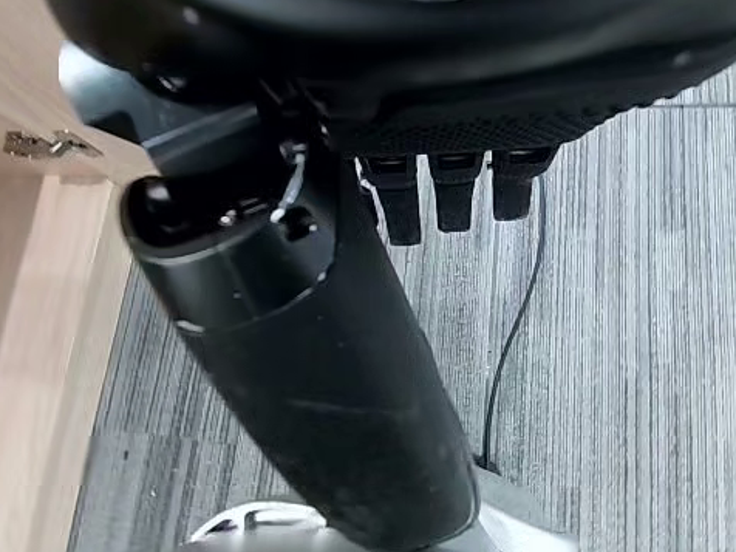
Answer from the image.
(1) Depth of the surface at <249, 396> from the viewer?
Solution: 7.5 cm or so.
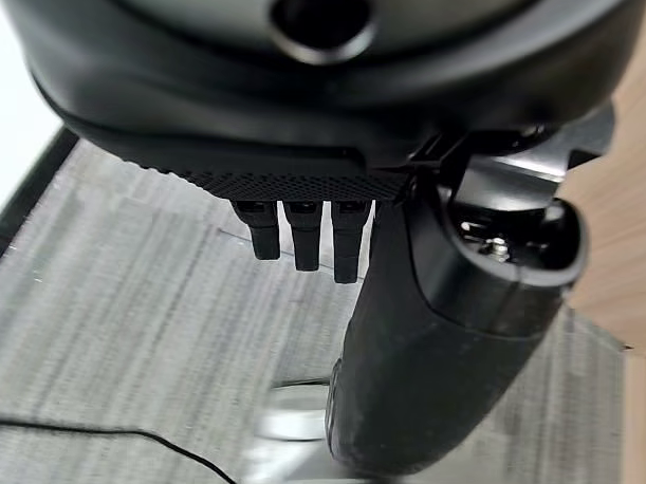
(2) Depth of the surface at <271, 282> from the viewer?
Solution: 62.2 cm or so.
